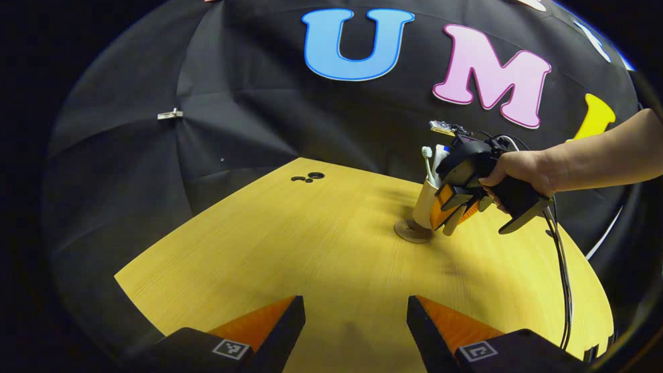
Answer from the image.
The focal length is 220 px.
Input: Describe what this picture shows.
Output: A person's arm holds a black and orange gripper around a whitish cup with a toothbrush in it on a yellowish wooden table, in front of a black backdrop with large colorful letters.
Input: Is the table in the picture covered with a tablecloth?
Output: No, the tabletop is bare.
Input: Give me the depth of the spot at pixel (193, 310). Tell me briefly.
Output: From the lens, the spot at pixel (193, 310) is about 20 cm away.
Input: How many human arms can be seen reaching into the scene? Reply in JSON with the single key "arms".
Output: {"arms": 1}
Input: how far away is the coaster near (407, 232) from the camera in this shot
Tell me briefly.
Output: In this image, the depth of the coaster near (407, 232) is roughly 43 cm.
